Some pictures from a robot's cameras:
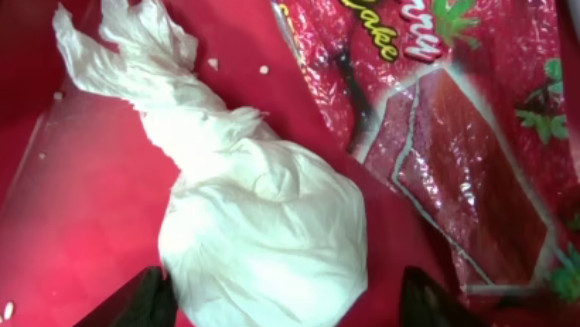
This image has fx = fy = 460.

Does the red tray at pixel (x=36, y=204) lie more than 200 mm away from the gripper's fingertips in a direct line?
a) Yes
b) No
b)

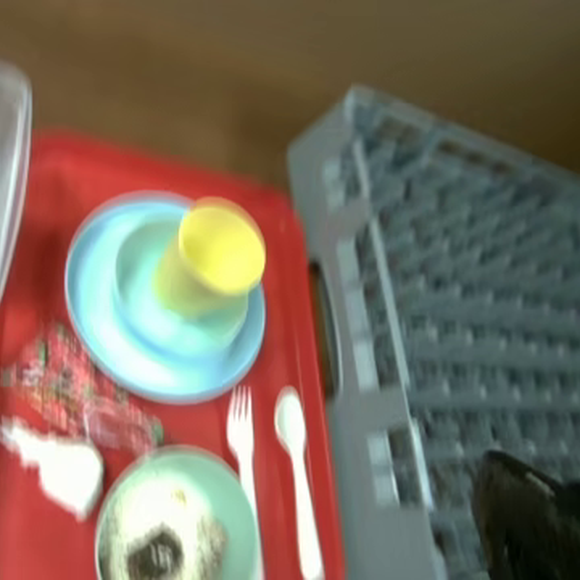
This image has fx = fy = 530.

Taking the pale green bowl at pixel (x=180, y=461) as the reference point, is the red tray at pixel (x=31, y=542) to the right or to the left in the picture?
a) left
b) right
a)

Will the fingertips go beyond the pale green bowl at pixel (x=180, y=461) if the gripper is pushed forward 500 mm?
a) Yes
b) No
a)

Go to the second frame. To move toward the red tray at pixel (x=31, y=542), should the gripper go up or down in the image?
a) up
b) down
b)

